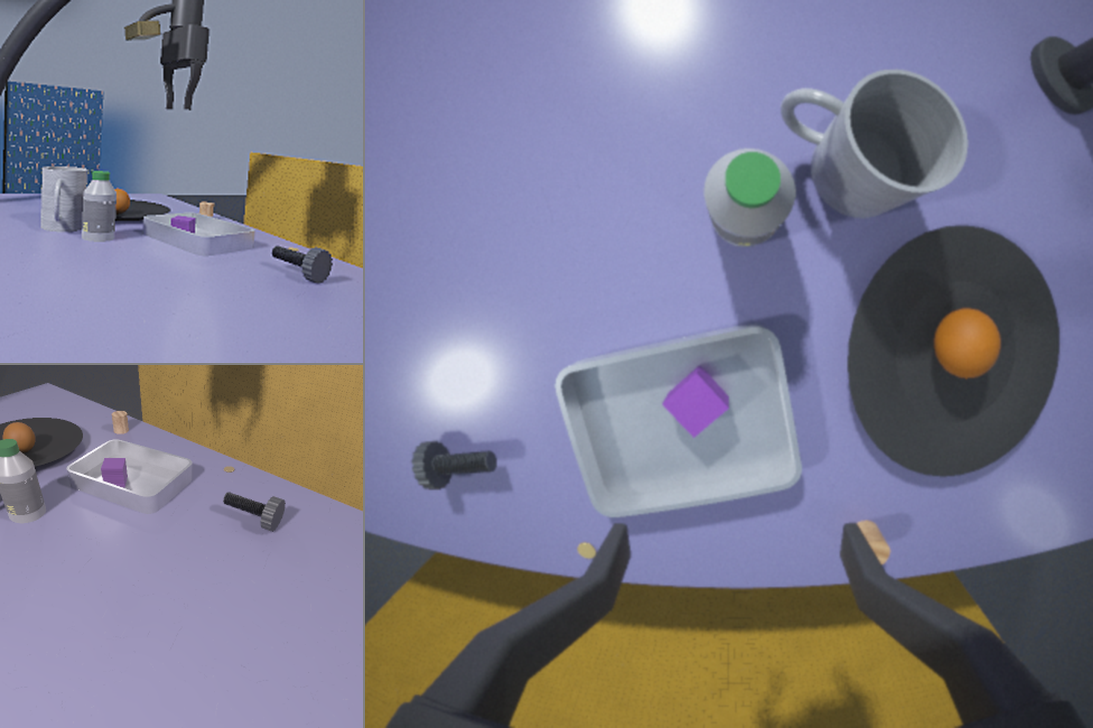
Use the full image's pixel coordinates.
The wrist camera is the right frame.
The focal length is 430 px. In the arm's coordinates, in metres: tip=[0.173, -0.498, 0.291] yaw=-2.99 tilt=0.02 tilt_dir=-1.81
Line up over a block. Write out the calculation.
Block: at (696, 400)
Spot straight below the gripper: (732, 379)
Gap right in the picture ≈ -0.027 m
Gap up in the picture ≈ -0.008 m
Picture right, in the arm's axes = (cos(yaw), sin(yaw)) = (cos(-2.99), sin(-2.99)) = (-0.989, -0.151)
Picture up, in the arm's axes = (-sin(yaw), cos(yaw)) = (0.151, -0.989)
Move = gap right × picture right + gap up × picture up = -0.027 × (-0.989, -0.151) + (-0.008) × (0.151, -0.989) = (0.025, 0.012) m
Goal = tip + move = (0.173, -0.498) + (0.025, 0.012) = (0.198, -0.486) m
Length of the move = √(0.025² + 0.012²) = 0.028 m
Lined up already (within 0.02 m)? 0.028 ≥ 0.02, so no
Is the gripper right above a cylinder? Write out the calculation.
Cylinder: at (874, 540)
Spot straight below the gripper: (732, 379)
Gap right in the picture ≈ 0.126 m
Gap up in the picture ≈ -0.141 m
Picture right, in the arm's axes = (cos(yaw), sin(yaw)) = (cos(-2.99), sin(-2.99)) = (-0.989, -0.151)
Picture up, in the arm's axes = (-sin(yaw), cos(yaw)) = (0.151, -0.989)
Move = gap right × picture right + gap up × picture up = 0.126 × (-0.989, -0.151) + (-0.141) × (0.151, -0.989) = (-0.146, 0.120) m
Goal = tip + move = (0.173, -0.498) + (-0.146, 0.120) = (0.027, -0.378) m
Length of the move = √((-0.146)² + 0.120²) = 0.189 m
Lined up (within 0.02 m)? 0.189 ≥ 0.02, so no
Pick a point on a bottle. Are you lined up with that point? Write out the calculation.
Bottle: at (751, 191)
Spot straight below the gripper: (732, 379)
Gap right in the picture ≈ 0.010 m
Gap up in the picture ≈ 0.127 m
Picture right, in the arm's axes = (cos(yaw), sin(yaw)) = (cos(-2.99), sin(-2.99)) = (-0.989, -0.151)
Picture up, in the arm's axes = (-sin(yaw), cos(yaw)) = (0.151, -0.989)
Move = gap right × picture right + gap up × picture up = 0.010 × (-0.989, -0.151) + 0.127 × (0.151, -0.989) = (0.009, -0.127) m
Goal = tip + move = (0.173, -0.498) + (0.009, -0.127) = (0.182, -0.625) m
Length of the move = √(0.009² + (-0.127)²) = 0.127 m
Lined up (within 0.02 m)? 0.127 ≥ 0.02, so no
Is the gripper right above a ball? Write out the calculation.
Ball: at (967, 343)
Spot straight below the gripper: (732, 379)
Gap right in the picture ≈ 0.178 m
Gap up in the picture ≈ 0.038 m
Picture right, in the arm's axes = (cos(yaw), sin(yaw)) = (cos(-2.99), sin(-2.99)) = (-0.989, -0.151)
Picture up, in the arm's axes = (-sin(yaw), cos(yaw)) = (0.151, -0.989)
Move = gap right × picture right + gap up × picture up = 0.178 × (-0.989, -0.151) + 0.038 × (0.151, -0.989) = (-0.170, -0.064) m
Goal = tip + move = (0.173, -0.498) + (-0.170, -0.064) = (0.003, -0.562) m
Length of the move = √((-0.170)² + (-0.064)²) = 0.182 m
Lined up (within 0.02 m)? 0.182 ≥ 0.02, so no
